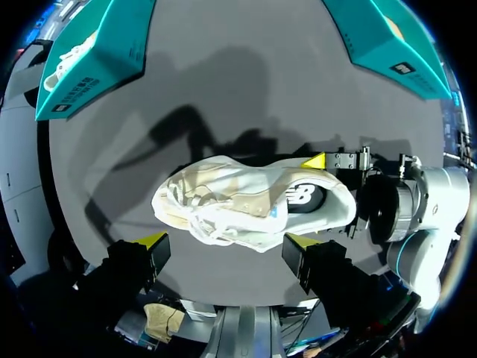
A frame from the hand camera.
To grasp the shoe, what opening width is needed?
I'd estimate 3.7 inches.
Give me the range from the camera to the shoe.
Depth: 6.4 inches.
